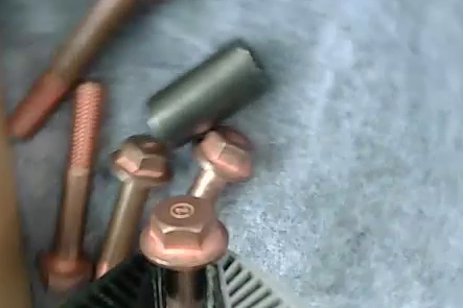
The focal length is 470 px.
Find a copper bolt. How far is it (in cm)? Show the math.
Location: (65, 267)
Endpoints: (65, 291), (77, 88)
Size in pixels = √((77 − 65)² + (291 − 88)²) = 203 px
True size ≈ 7.3 cm
Distance = focal length × true size ÷ size in pixels = 470 × 7.3 ÷ 203 = 16.9 cm
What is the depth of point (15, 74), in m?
0.16
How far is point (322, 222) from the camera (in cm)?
15.9
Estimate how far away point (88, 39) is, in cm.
14.0
